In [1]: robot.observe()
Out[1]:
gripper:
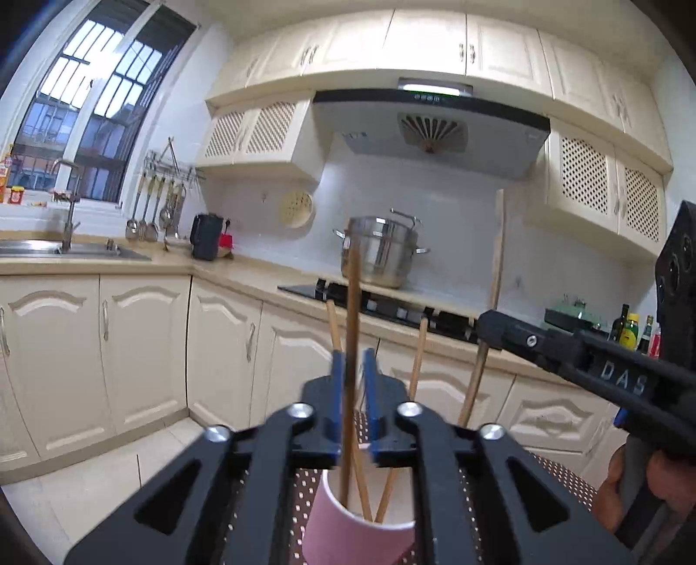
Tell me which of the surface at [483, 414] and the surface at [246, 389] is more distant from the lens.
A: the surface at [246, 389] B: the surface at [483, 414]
A

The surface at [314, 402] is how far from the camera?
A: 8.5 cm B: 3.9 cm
A

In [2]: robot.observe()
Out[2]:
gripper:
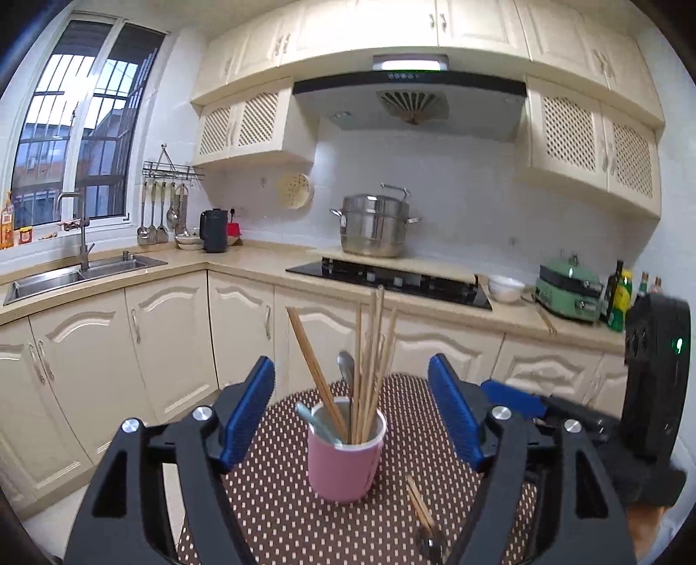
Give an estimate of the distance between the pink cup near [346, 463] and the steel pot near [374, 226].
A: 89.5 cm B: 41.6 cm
A

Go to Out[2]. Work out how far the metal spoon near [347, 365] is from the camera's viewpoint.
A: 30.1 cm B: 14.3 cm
A

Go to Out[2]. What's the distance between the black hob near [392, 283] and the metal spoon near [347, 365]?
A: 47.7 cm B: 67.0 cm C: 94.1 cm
B

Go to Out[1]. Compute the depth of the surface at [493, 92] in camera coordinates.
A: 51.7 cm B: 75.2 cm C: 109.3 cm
B

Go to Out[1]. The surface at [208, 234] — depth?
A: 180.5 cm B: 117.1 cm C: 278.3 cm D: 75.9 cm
B

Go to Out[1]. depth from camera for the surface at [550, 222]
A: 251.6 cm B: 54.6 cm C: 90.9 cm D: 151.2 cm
C

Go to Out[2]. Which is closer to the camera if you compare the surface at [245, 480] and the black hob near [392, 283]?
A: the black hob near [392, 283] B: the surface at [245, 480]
B

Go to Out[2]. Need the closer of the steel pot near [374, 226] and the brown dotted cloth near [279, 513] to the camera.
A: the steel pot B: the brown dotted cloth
B

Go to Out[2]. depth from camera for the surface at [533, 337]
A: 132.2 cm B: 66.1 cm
B

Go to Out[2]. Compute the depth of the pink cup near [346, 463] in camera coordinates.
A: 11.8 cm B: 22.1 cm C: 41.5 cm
B

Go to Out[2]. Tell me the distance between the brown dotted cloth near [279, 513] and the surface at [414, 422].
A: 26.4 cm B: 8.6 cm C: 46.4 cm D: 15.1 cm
A

